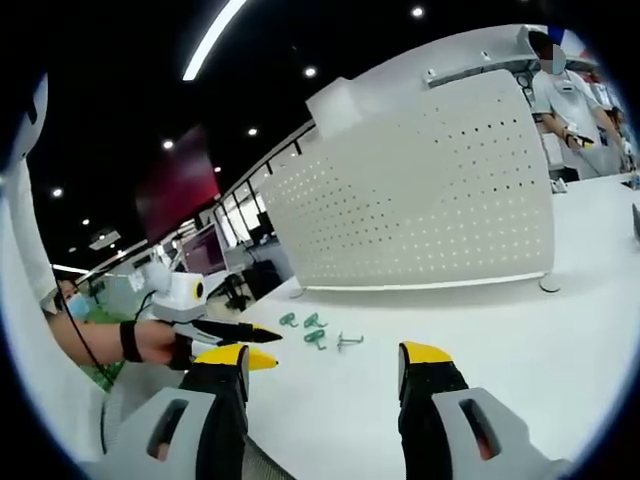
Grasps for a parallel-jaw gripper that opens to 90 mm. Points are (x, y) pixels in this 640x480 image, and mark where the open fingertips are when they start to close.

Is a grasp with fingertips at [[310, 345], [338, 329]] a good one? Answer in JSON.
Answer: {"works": false, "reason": "misses"}

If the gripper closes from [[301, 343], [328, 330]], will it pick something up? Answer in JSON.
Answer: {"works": true}

